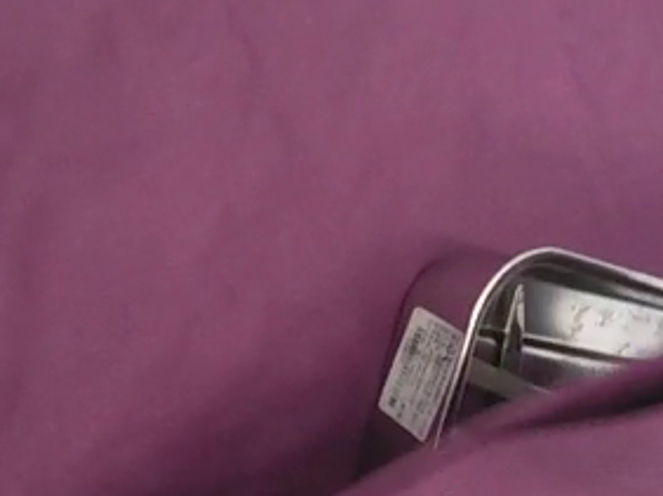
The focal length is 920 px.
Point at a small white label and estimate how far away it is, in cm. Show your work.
Pixel: (414, 389)
Endpoints: (401, 423), (442, 320)
Apparent size = √((442 − 401)² + (423 − 320)²) = 111 px
Real size ≈ 3.8 cm
Distance = focal length × real size ÷ apparent size = 920 × 3.8 ÷ 111 = 31.5 cm
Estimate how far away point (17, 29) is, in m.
0.247
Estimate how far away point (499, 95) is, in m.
0.323
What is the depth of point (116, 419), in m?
0.288
